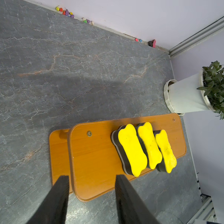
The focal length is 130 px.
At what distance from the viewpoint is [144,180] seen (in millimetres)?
438

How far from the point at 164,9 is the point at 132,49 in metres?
0.155

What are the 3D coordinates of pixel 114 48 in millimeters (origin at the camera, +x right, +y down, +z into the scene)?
(7, -216, 464)

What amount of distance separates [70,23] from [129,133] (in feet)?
1.165

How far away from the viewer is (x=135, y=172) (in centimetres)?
19.7

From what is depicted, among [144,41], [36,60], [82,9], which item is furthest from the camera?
[144,41]

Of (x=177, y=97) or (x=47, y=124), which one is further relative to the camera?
(x=177, y=97)

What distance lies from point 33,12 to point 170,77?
626mm

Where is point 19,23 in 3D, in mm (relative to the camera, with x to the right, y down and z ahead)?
(-222, -201, 267)

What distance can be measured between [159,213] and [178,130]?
0.980 ft

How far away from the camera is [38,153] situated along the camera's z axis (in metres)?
0.249

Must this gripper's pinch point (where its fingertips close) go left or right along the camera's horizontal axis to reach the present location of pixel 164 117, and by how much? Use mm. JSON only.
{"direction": "right", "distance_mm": 131}

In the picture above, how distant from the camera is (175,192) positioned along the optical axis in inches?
20.99

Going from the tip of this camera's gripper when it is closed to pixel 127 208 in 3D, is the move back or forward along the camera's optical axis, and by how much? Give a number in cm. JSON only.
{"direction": "back", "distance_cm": 2.3}

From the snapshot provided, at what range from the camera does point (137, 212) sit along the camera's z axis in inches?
2.52

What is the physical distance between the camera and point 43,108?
0.887 ft

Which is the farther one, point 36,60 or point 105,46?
point 105,46

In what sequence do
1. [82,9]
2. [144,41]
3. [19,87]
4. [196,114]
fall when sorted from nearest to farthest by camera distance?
[19,87]
[82,9]
[144,41]
[196,114]

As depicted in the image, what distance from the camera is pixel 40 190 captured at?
240 millimetres

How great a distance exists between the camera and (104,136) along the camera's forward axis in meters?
0.194

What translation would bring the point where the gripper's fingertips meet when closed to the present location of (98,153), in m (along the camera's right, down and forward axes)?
(-0.003, 0.007, 0.089)

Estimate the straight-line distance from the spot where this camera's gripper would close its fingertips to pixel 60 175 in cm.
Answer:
21.1

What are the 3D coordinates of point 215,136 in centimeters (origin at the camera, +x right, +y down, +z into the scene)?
(45.8, 10.3, 66.5)

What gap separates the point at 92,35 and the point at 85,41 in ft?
0.126

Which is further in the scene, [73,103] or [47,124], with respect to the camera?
[73,103]

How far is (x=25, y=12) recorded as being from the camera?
28.1 cm

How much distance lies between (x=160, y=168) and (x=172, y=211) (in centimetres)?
36.7
